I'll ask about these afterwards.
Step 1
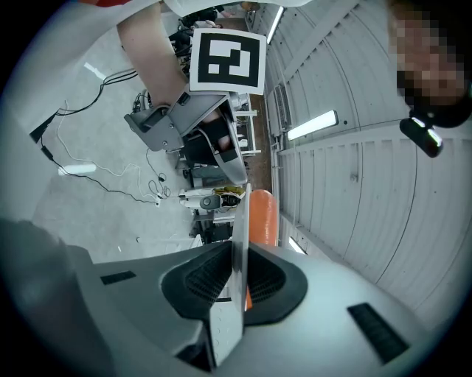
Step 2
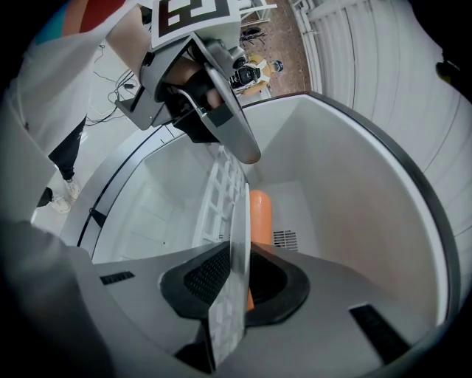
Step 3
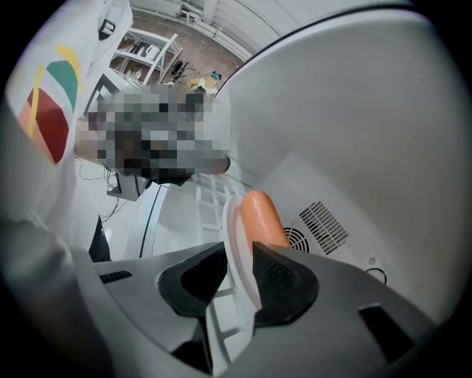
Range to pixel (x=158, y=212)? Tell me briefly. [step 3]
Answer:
Around 0.39 m.
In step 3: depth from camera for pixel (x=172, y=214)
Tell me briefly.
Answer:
0.28 m, roughly.
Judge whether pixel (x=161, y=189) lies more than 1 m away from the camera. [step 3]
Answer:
No.
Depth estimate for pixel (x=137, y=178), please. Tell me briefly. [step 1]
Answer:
The camera is 1.14 m from pixel (x=137, y=178).
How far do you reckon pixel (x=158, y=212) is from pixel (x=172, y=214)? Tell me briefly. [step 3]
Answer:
0.18 m
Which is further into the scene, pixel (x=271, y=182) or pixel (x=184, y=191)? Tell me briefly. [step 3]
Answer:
Probably pixel (x=271, y=182).
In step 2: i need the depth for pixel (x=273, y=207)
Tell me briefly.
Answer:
The depth is 0.26 m.
